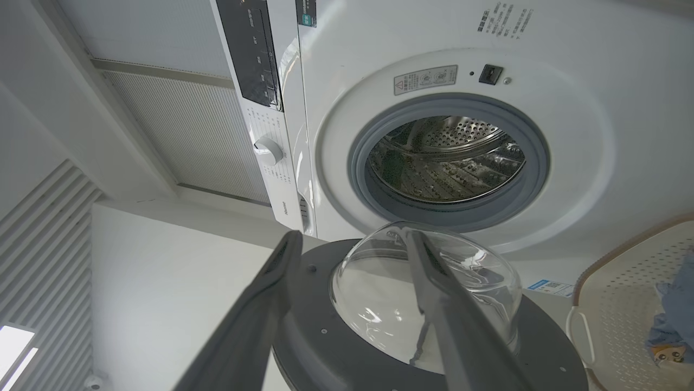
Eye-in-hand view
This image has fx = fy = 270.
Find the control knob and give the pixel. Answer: (268, 150)
